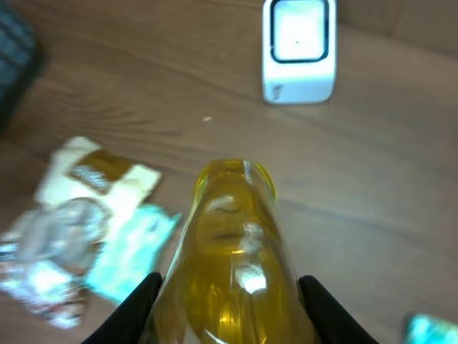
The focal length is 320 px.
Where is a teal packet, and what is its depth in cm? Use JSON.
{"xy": [128, 256], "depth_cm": 38.9}
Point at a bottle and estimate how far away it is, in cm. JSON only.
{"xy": [228, 309], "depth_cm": 7.8}
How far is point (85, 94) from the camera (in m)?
0.490
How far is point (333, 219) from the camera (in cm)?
39.6
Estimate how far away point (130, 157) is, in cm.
45.2
